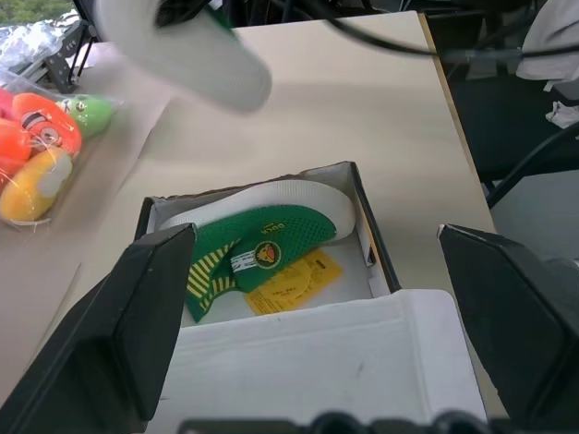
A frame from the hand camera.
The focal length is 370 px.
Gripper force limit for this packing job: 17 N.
Operator: From where this photo was taken, how far away is the yellow tag @ x=294, y=282?
Robot: 289 millimetres.
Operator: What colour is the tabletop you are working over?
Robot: The tabletop is a pale cream or beige.
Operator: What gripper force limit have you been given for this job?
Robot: The gripper force limit for this job is 17 N.
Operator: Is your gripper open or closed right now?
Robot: It is open.
Operator: Any idea how far the yellow tag @ x=294, y=282 is from point x=146, y=210?
Robot: 139 millimetres.
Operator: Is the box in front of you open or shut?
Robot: Open.
